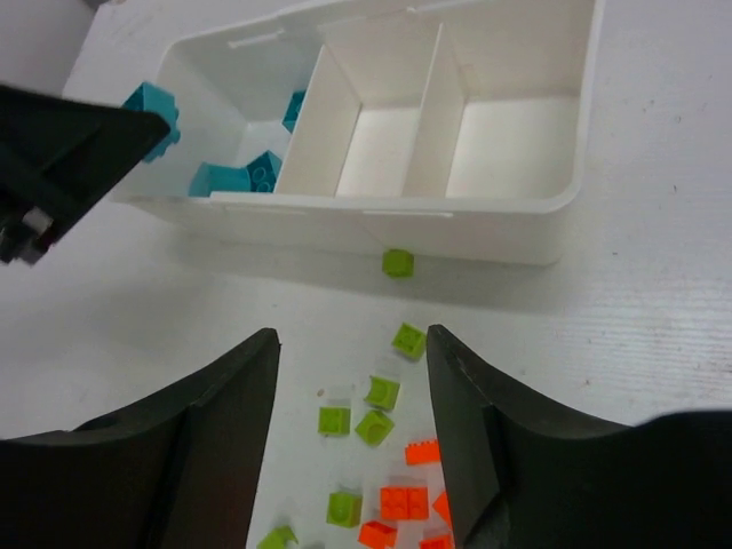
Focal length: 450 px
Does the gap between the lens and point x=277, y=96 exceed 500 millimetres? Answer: no
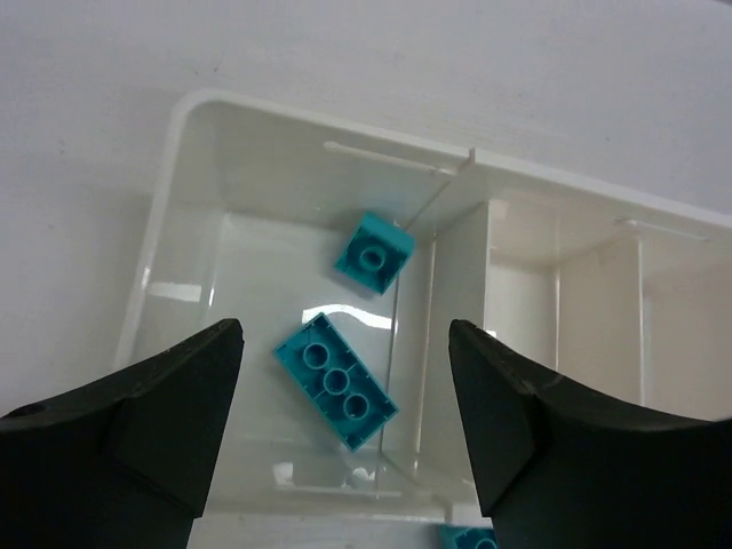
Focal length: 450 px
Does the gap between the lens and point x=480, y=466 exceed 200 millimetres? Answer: no
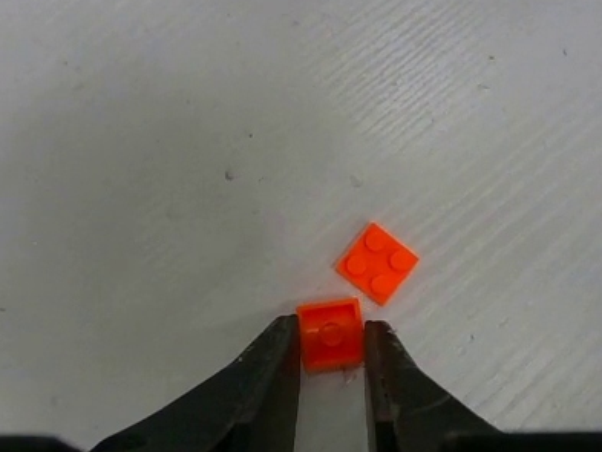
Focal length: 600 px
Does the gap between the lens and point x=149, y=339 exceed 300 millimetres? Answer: no
